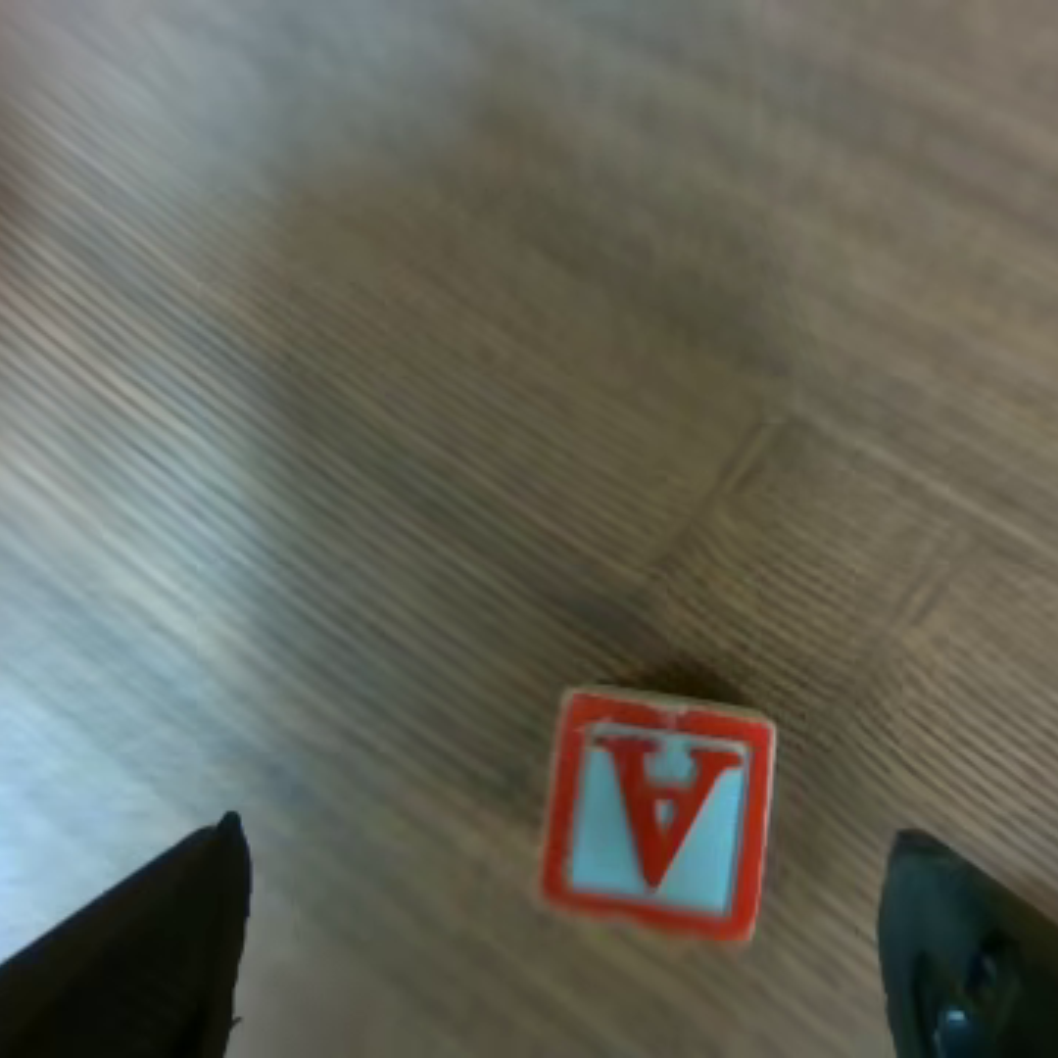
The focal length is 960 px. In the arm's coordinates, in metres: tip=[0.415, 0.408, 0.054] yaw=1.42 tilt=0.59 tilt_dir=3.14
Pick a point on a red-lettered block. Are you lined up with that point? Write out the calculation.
Red-lettered block: pixel (662, 759)
Spot straight below the gripper: (589, 823)
Error right in the image ≈ 0.010 m
Error up in the image ≈ 0.010 m
Image right, in the arm's axes = (cos(yaw), sin(yaw)) = (cos(1.42), sin(1.42)) = (0.150, 0.989)
Image up, in the arm's axes = (-sin(yaw), cos(yaw)) = (-0.989, 0.150)
Move = error right × image right + error up × image up = 0.010 × (0.150, 0.989) + 0.010 × (-0.989, 0.150) = (-0.008, 0.011) m
New position = tip + move = (0.415, 0.408) + (-0.008, 0.011) = (0.407, 0.419) m
Length of the move = √((-0.008)² + 0.011²) = 0.014 m
Lined up (within 0.02 m)? 0.014 < 0.02, so yes
